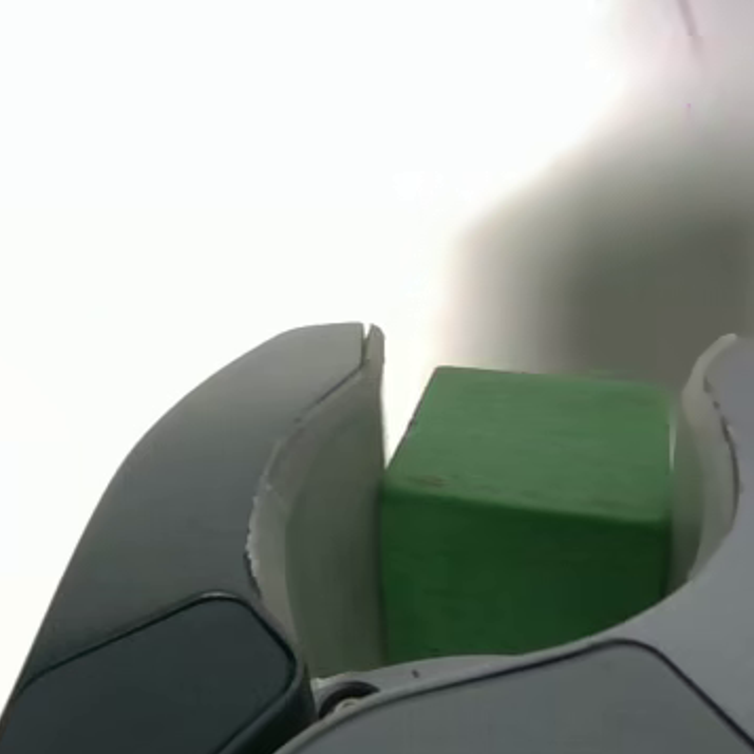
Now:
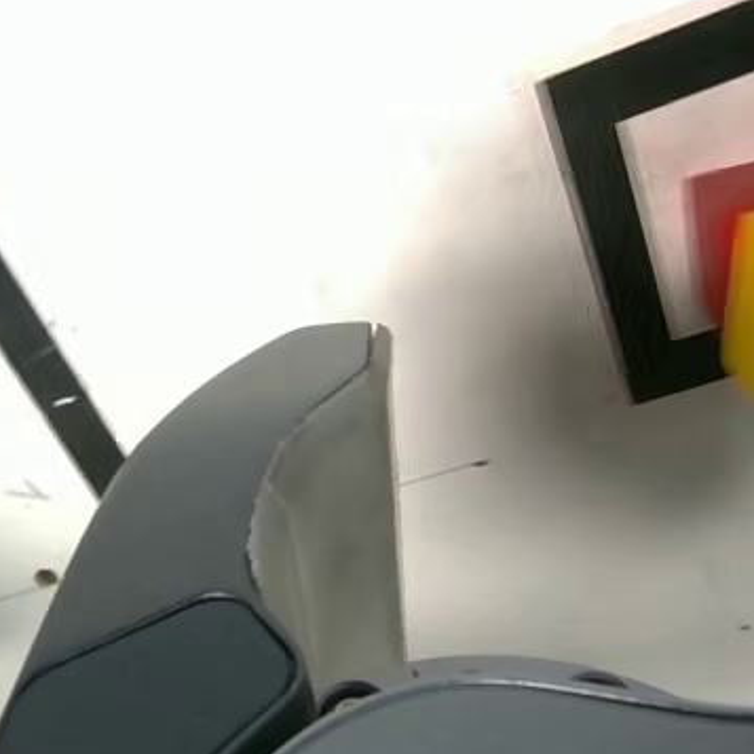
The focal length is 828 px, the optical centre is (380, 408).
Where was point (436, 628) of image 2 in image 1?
out of view
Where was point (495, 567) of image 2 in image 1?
out of view
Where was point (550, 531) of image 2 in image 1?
out of view
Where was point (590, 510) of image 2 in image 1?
out of view
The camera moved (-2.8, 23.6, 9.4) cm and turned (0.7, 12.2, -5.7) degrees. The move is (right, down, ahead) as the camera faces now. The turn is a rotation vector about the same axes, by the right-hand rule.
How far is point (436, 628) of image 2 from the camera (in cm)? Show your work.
Match in image 1: out of view, so can't triangulate
Depth by eye ≈ 31.9 cm
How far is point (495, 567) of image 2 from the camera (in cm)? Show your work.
Match in image 1: out of view, so can't triangulate
Depth by eye ≈ 30.3 cm
